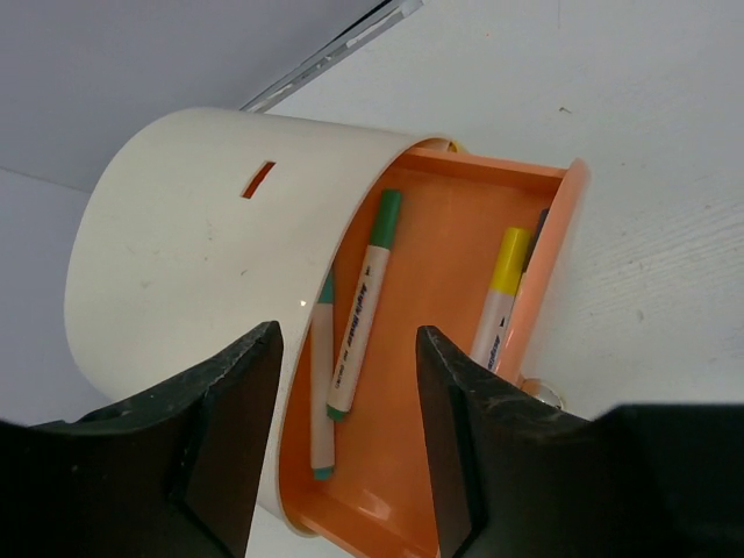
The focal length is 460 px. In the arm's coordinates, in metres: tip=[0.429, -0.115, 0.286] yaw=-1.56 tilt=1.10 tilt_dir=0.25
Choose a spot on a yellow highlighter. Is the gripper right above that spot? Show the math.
Yellow highlighter: pixel (513, 252)
Spot straight below the gripper: (488, 349)
Gap right in the image ~ 0.044 m
Gap up in the image ~ 0.041 m
Image right, in the arm's axes = (cos(yaw), sin(yaw)) = (cos(-1.56), sin(-1.56)) = (0.011, -1.000)
Image up, in the arm's axes = (-sin(yaw), cos(yaw)) = (1.000, 0.011)
Move = gap right * image right + gap up * image up = 0.044 * (0.011, -1.000) + 0.041 * (1.000, 0.011) = (0.041, -0.044) m
Target = tip + move = (0.429, -0.115) + (0.041, -0.044) = (0.470, -0.159) m
Length of the move = sqrt(0.041**2 + (-0.044)**2) = 0.060 m
Lined up (within 0.02 m)? 0.060 >= 0.02, so no
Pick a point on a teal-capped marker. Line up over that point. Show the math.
Teal-capped marker: pixel (355, 337)
Spot straight below the gripper: (488, 349)
Gap right in the image ~ -0.036 m
Gap up in the image ~ 0.003 m
Image right, in the arm's axes = (cos(yaw), sin(yaw)) = (cos(-1.56), sin(-1.56)) = (0.011, -1.000)
Image up, in the arm's axes = (-sin(yaw), cos(yaw)) = (1.000, 0.011)
Move = gap right * image right + gap up * image up = -0.036 * (0.011, -1.000) + 0.003 * (1.000, 0.011) = (0.003, 0.036) m
Target = tip + move = (0.429, -0.115) + (0.003, 0.036) = (0.432, -0.079) m
Length of the move = sqrt(0.003**2 + 0.036**2) = 0.036 m
Already lined up (within 0.02 m)? 0.036 >= 0.02, so no
